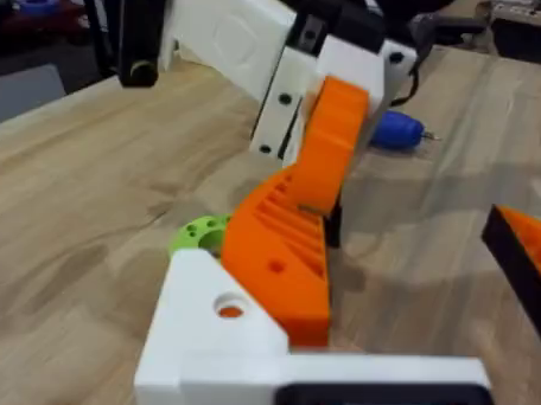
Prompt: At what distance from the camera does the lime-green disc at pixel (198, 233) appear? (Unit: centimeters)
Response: 39.8 cm

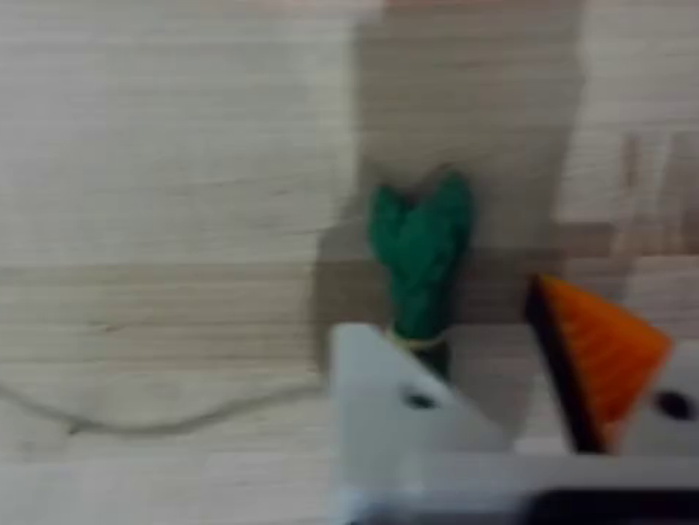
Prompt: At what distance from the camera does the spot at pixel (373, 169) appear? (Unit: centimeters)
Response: 17.4 cm

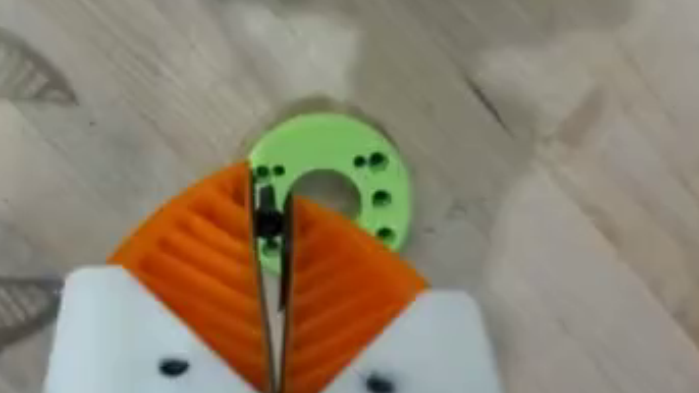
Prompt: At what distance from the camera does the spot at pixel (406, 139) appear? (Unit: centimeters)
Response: 38.5 cm

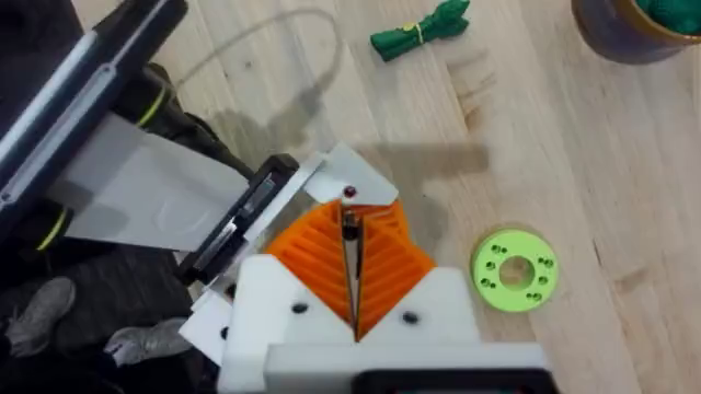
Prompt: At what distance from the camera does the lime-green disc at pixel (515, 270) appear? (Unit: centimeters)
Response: 44.2 cm

